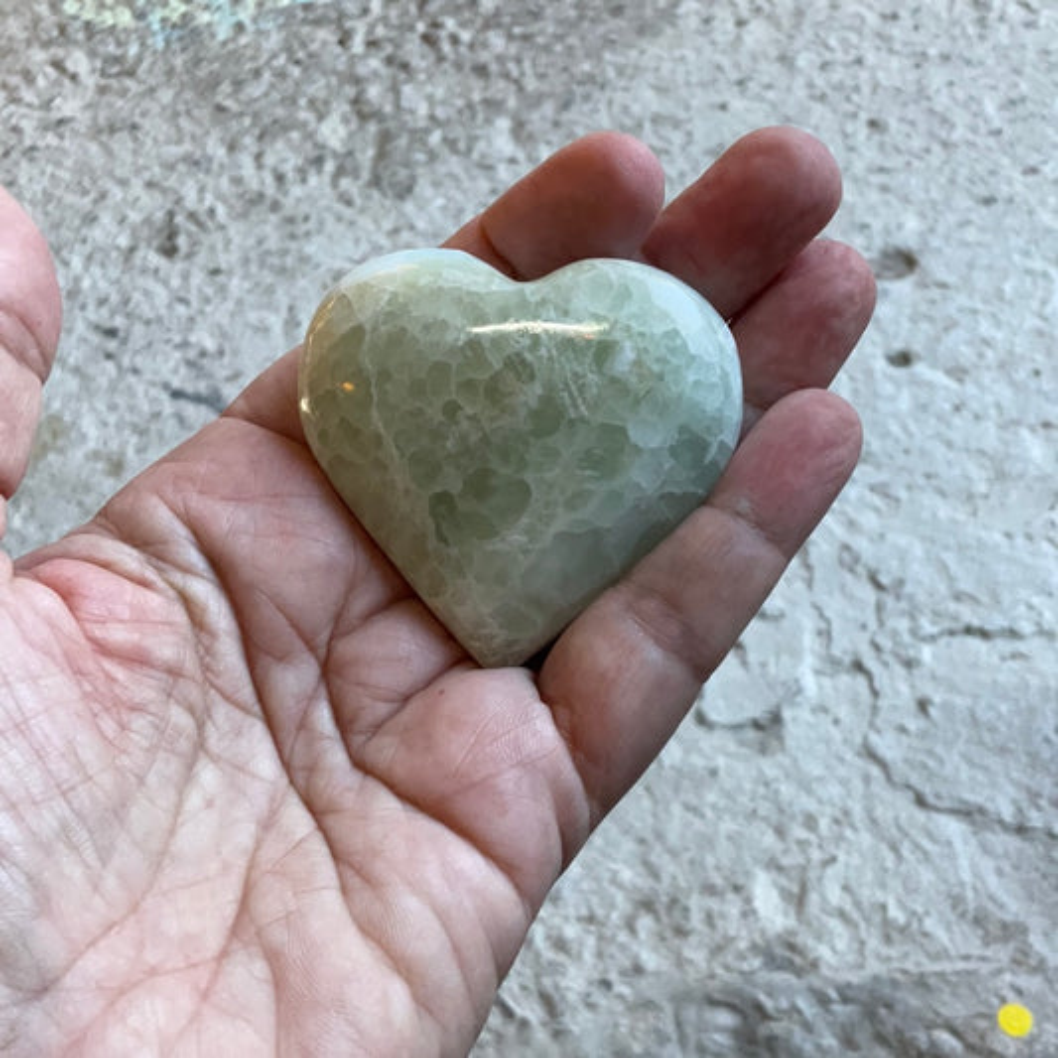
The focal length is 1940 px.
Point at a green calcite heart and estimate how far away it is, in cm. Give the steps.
Position in the image: (519, 429)
Edge pixels: (304, 421), (737, 437)
Apparent size = √((737 - 304)² + (437 - 421)²) = 433 px
True size ≈ 6.1 cm
Distance = focal length × true size / apparent size = 1940 × 6.1 / 433 = 27.3 cm
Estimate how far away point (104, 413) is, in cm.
36.8
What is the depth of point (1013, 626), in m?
0.340
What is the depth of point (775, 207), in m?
0.284
